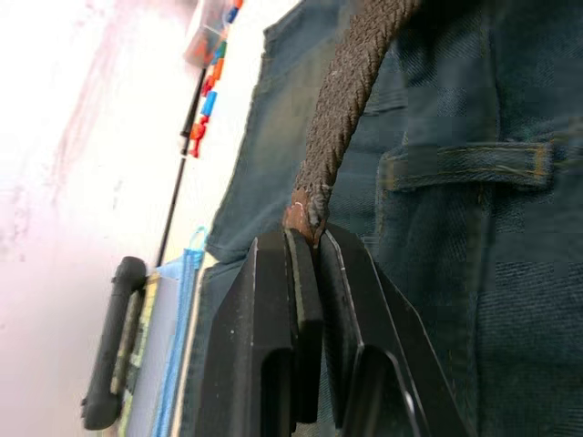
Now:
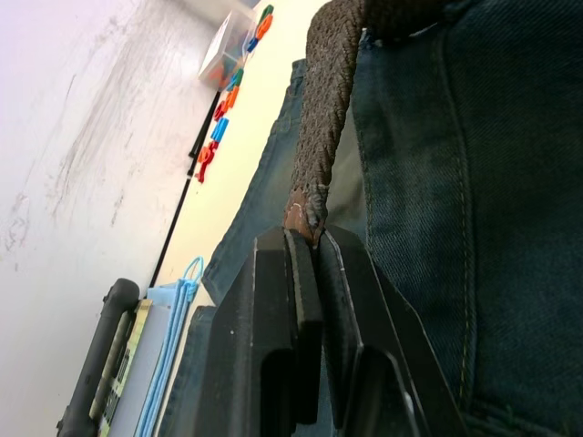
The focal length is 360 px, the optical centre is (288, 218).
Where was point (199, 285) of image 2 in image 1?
[204, 253]
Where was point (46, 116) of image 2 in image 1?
[34, 106]
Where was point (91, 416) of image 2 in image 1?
[113, 392]
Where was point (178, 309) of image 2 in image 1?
[187, 277]
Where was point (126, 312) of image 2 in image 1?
[135, 292]
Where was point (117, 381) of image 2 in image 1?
[134, 354]
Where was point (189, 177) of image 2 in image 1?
[183, 156]
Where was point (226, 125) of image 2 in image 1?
[214, 98]
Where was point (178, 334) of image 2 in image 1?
[189, 301]
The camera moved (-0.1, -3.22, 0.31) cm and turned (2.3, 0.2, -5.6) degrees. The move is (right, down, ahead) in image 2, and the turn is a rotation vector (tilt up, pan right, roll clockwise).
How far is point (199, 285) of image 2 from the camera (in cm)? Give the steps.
Match in image 1: (204, 253)
Lens distortion: small
Without the rotation = (204, 253) rotated by (-2.3, -0.2, 5.6) degrees = (199, 259)
Disparity in y = 259 - 285 = -26 px
Pixels from centre = 259 - 218 = 41 px
Depth = (focal length * move down - pixels from centre * move ahead) / disparity = (360 * (-3.22) - 41 * 0.31) / (-26) = (-1159.2 - 12.71) / (-26) = -1171.91 / (-26) = 45.1 cm
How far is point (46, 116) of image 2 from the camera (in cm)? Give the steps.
Match in image 1: (34, 106)
Lens distortion: small
Without the rotation = (34, 106) rotated by (-2.3, -0.2, 5.6) degrees = (47, 97)
Disparity in y = 97 - 116 = -19 px
Pixels from centre = 97 - 218 = -121 px
Depth = (focal length * move down - pixels from centre * move ahead) / disparity = (360 * (-3.22) - (-121) * 0.31) / (-19) = (-1159.2 - (-37.51)) / (-19) = -1121.69 / (-19) = 59.0 cm
